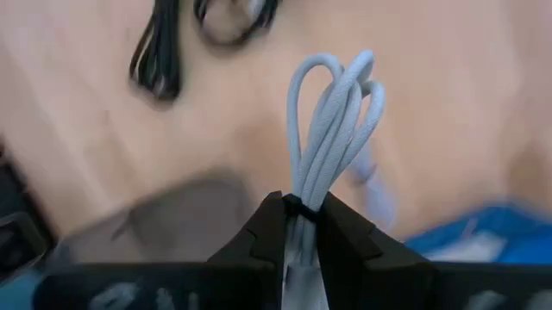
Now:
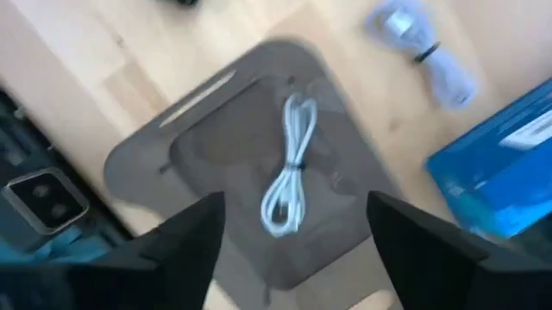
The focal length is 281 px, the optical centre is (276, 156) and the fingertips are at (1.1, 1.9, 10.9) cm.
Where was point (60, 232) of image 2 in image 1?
[12, 278]
